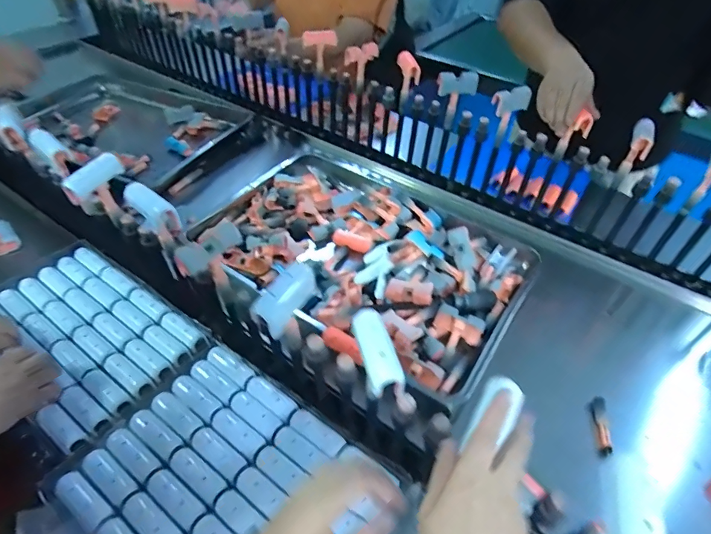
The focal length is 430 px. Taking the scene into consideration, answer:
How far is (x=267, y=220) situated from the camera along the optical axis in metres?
0.859

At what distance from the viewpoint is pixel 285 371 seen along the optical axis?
639 millimetres

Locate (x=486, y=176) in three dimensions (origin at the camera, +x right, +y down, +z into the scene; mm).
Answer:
(278, -192, 914)

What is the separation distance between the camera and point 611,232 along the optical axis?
825mm

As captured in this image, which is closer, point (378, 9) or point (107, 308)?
point (107, 308)

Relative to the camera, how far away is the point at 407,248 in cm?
77.9

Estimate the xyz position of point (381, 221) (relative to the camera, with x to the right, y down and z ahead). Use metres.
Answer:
(0.053, -0.090, 0.859)

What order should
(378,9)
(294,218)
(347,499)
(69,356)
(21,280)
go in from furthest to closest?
(378,9) → (294,218) → (21,280) → (69,356) → (347,499)

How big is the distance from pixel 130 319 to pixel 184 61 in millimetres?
904

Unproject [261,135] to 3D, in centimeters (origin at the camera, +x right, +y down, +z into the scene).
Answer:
(-24.5, -34.2, 111.4)

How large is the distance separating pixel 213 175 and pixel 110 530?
30.11 inches

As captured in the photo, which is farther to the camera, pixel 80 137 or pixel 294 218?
pixel 80 137

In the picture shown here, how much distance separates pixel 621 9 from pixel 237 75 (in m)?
0.910

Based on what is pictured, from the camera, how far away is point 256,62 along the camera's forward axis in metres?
1.112

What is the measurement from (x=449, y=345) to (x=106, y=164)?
0.554 meters

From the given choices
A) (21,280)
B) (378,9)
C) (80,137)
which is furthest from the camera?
(378,9)

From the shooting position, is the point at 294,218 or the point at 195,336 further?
the point at 294,218

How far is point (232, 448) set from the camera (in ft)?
1.736

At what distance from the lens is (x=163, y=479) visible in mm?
503

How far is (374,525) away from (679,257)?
0.760 meters

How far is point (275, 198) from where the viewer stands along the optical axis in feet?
2.951

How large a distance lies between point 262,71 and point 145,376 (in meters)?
0.846

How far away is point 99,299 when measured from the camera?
68.1 centimetres
